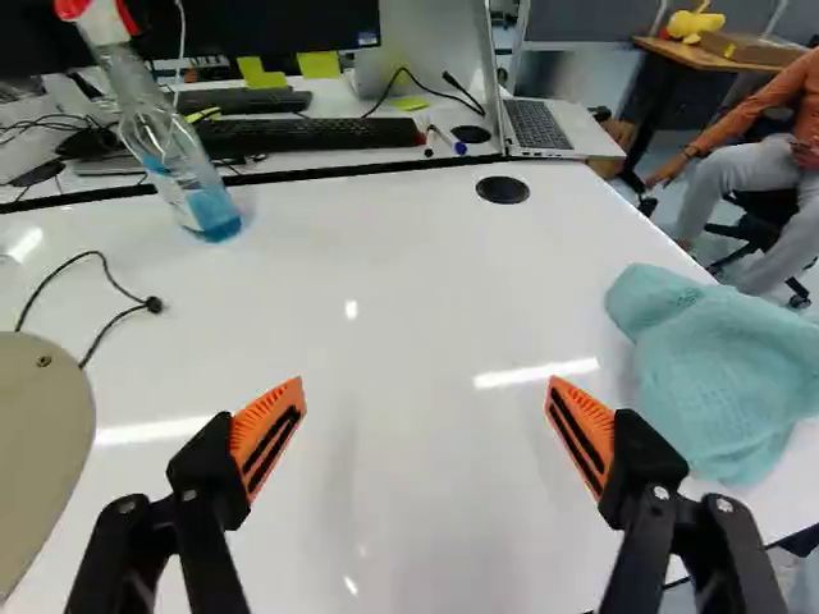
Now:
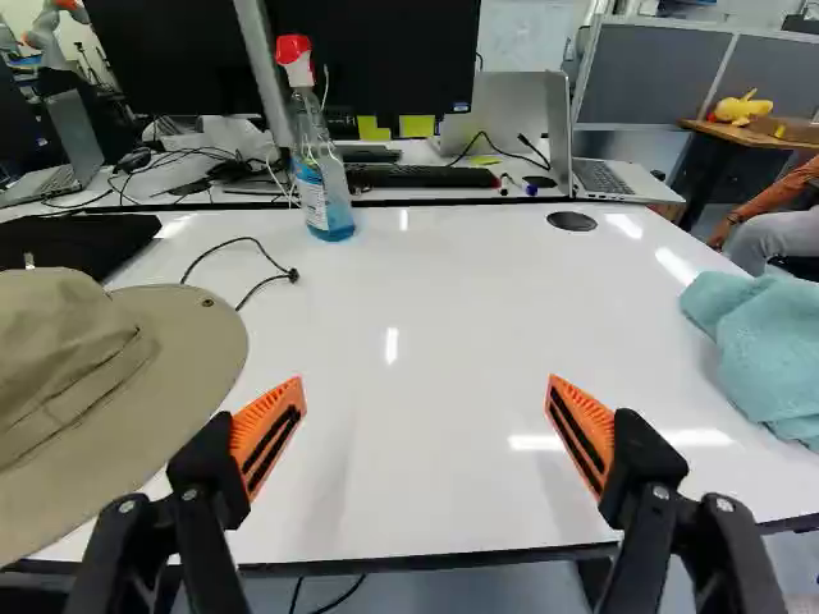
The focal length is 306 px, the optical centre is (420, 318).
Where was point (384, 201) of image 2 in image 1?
[281, 174]
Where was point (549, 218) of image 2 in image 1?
[478, 186]
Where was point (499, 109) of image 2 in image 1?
[422, 37]
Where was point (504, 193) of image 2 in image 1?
[428, 154]
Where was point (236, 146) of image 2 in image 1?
[85, 111]
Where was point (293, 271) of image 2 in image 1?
[152, 300]
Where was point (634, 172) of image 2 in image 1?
[574, 115]
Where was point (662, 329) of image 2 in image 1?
[584, 337]
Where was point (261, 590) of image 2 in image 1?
hidden
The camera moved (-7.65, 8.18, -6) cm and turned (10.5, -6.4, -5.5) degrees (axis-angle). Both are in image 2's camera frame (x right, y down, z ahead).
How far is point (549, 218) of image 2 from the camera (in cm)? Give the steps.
Match in image 1: (478, 186)
Lens distortion: small
With the camera's turn undone = (478, 186) rotated by (-10.5, 6.4, 5.5) degrees = (519, 253)
Parallax in y = 253 − 218 = 35 px
Pixels from centre = 253 − 318 = -65 px
Depth = (focal length × move down − pixels from centre × move ahead) ÷ parallax = (306 × 8.18 − (-65) × (-6)) ÷ 35 = (2503.08 − 390) ÷ 35 = 2113.08 ÷ 35 = 60.4 cm
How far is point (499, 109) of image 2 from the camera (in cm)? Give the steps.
Match in image 1: (422, 37)
Lens distortion: small
With the camera's turn undone = (422, 37) rotated by (-10.5, 6.4, 5.5) degrees = (475, 127)
Parallax in x = 475 − 499 = -24 px
Pixels from centre = 475 − 420 = 55 px
Depth = (focal length × move right − pixels from centre × move ahead) ÷ parallax = (306 × (-7.65) − 55 × (-6)) ÷ (-24) = (-2340.9 − (-330)) ÷ (-24) = -2010.9 ÷ (-24) = 83.8 cm
